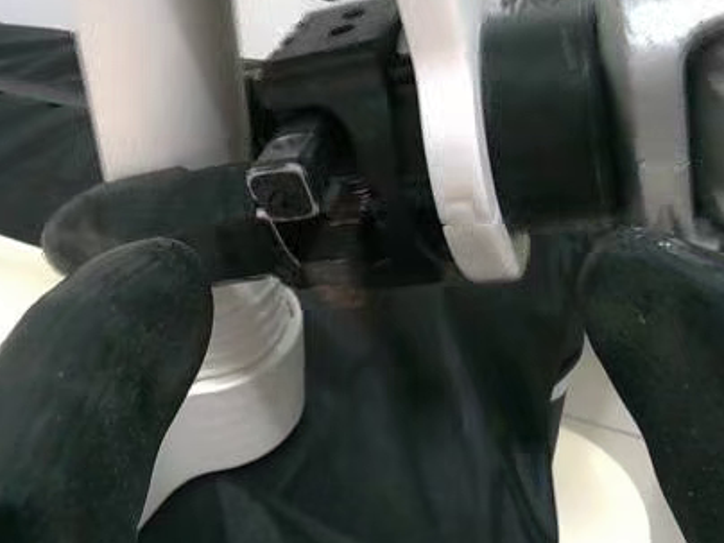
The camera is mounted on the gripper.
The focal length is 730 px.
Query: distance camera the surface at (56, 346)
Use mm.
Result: approximately 69 millimetres
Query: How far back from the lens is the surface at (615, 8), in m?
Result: approximately 0.111 metres
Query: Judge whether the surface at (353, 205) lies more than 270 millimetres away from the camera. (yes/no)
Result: no
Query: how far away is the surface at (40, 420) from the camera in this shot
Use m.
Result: approximately 0.061 metres
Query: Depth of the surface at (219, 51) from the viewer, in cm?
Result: approximately 14.9 centimetres
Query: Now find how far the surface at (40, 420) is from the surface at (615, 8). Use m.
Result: approximately 0.100 metres
